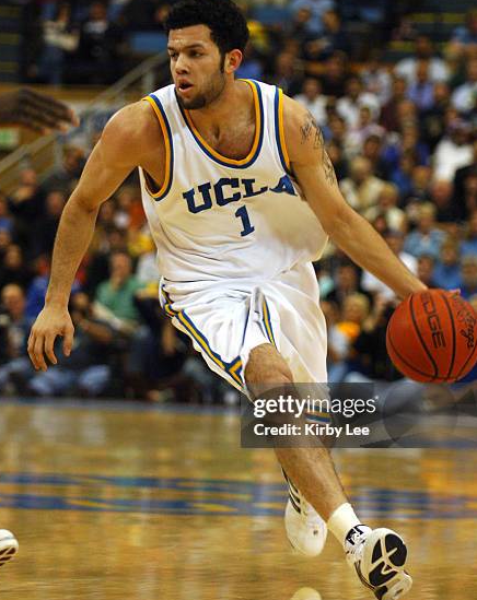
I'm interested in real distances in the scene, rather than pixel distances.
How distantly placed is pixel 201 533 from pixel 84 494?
1.31m

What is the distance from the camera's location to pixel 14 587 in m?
4.39

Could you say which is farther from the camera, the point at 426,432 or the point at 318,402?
the point at 426,432

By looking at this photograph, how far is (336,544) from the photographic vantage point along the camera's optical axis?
5557mm

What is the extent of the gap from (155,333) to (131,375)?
0.44m

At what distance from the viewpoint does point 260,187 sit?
5075 millimetres

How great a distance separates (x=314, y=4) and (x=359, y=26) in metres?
0.61

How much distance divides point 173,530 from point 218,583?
111 cm

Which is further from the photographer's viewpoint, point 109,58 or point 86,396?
point 109,58

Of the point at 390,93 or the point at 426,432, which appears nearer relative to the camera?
the point at 426,432

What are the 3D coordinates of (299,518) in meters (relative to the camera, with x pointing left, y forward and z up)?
(-0.22, 5.03, -0.78)

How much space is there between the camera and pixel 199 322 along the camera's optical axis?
4989 mm

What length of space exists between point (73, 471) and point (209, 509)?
5.21ft

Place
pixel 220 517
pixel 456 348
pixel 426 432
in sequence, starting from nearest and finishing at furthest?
pixel 456 348 → pixel 220 517 → pixel 426 432

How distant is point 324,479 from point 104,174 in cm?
132

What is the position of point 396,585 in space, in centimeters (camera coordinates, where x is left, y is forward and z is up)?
(-47, 420, -85)

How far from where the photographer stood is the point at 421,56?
49.8 feet

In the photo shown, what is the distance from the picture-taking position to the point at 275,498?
22.1 feet

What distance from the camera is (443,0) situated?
17913mm

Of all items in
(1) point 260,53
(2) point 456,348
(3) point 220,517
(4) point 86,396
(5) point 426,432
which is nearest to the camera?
(2) point 456,348

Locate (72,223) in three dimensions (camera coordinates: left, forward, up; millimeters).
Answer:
(581, 4939, 269)

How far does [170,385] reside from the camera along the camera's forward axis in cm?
1266

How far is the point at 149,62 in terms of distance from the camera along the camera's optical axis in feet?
54.3
